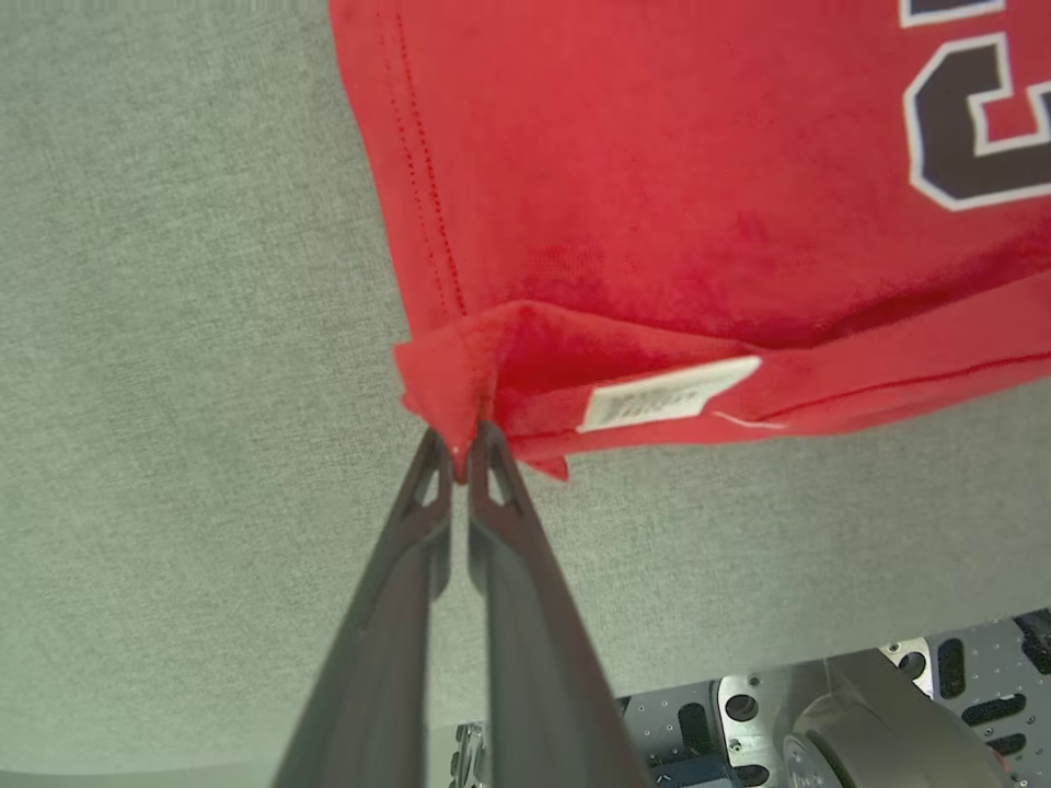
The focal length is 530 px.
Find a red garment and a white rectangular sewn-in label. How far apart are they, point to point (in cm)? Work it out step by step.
Red garment: at (703, 182), depth ≈ 12.8 cm
White rectangular sewn-in label: at (659, 397), depth ≈ 13.5 cm
Gap in the image plane ≈ 5.3 cm
Depth gap = 13.5 - 12.8 = 0.7 cm
Total distance = sqrt(gap in the image plane^2 + depth gap^2) = sqrt(5.3^2 + 0.7^2) = 5.3 cm
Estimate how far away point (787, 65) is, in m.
0.121
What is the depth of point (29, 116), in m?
0.142
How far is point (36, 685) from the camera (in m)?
0.202
